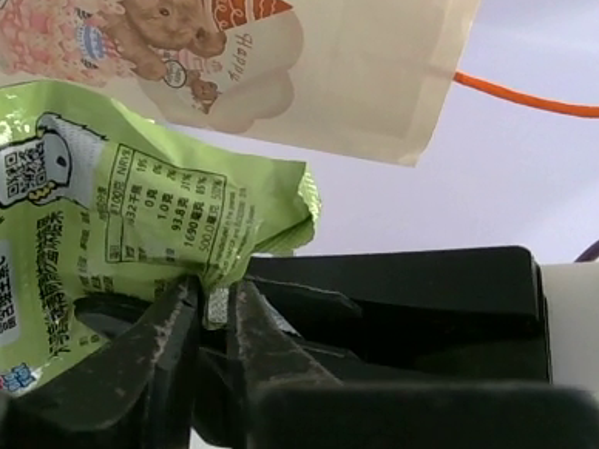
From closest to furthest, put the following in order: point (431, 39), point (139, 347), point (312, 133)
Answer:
point (139, 347) < point (431, 39) < point (312, 133)

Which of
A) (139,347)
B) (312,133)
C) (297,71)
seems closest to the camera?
(139,347)

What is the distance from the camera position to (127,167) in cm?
13.6

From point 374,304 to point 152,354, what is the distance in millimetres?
95

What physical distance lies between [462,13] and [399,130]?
60mm

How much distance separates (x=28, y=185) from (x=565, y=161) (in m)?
0.835

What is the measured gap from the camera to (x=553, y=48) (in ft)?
2.783

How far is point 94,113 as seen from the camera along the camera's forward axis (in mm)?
134

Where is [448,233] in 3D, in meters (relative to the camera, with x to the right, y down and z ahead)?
(0.203, 0.013, 0.862)

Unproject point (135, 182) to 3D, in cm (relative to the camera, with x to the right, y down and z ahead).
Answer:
(-3.8, -1.0, 13.6)

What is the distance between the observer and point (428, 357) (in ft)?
0.616

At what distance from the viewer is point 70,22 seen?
290 mm

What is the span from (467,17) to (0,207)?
199 mm

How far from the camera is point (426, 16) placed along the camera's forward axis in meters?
0.257

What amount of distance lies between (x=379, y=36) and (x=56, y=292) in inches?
7.05

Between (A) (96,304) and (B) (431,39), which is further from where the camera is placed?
(B) (431,39)

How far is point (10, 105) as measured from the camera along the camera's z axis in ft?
0.423

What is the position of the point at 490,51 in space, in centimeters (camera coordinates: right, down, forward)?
(25.6, -23.5, 84.9)

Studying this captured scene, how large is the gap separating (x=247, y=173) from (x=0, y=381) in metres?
0.094

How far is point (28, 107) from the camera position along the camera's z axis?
13.1 cm

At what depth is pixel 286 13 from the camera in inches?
10.50

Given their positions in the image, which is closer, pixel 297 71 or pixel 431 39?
pixel 431 39
